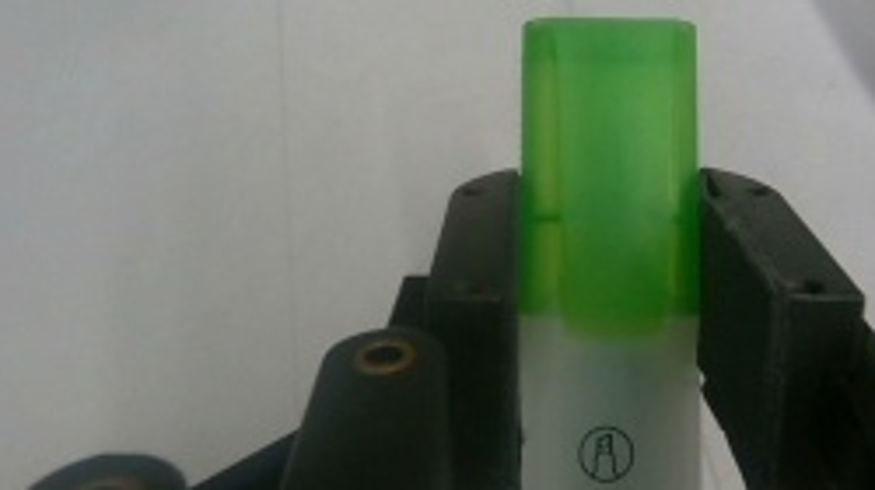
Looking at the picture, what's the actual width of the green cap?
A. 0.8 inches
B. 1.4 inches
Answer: A.
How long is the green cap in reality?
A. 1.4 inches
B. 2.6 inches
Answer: A.
